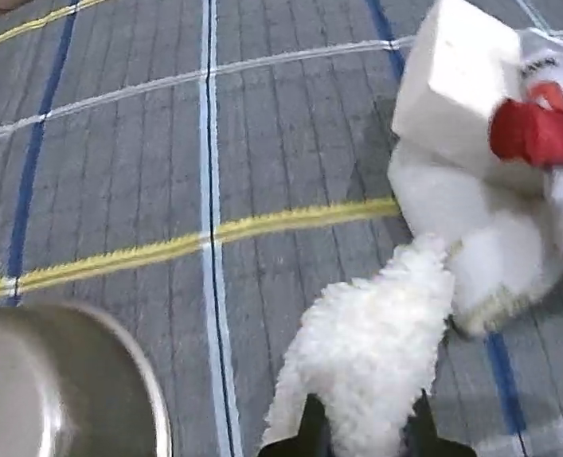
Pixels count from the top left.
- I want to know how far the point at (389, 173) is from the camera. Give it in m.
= 0.195
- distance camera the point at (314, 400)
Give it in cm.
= 10.8
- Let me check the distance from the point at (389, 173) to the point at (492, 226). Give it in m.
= 0.052
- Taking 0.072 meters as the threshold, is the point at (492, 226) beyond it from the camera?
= Yes
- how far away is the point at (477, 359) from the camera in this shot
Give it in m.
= 0.165
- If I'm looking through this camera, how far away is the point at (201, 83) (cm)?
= 26.0
